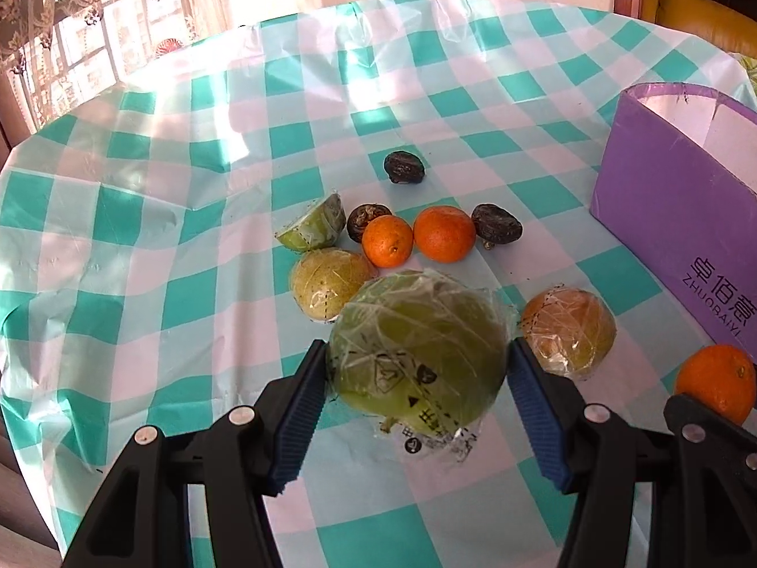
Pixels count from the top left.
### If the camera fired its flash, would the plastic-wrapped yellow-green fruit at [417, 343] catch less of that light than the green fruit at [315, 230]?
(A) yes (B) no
B

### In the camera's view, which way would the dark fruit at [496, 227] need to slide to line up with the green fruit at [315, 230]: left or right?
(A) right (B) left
B

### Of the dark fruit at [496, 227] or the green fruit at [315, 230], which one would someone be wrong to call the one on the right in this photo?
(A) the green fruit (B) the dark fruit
A

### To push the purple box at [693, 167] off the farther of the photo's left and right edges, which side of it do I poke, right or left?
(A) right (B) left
A

